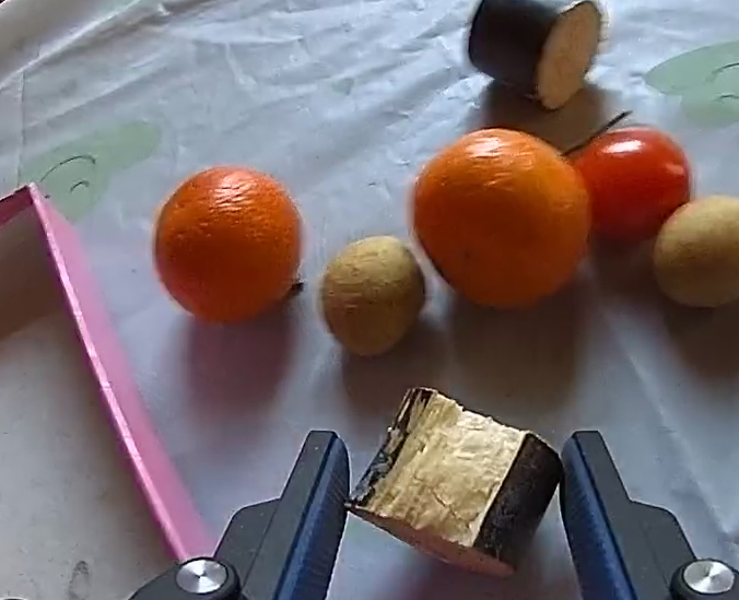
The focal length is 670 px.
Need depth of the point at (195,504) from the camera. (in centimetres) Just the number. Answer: 15.3
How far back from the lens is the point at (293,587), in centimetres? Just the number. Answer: 8.0
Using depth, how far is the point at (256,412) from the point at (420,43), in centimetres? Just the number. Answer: 13.4
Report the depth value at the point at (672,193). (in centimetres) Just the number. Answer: 14.5
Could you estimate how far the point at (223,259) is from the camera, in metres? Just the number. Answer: 0.156
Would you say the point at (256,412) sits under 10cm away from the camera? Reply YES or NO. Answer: NO
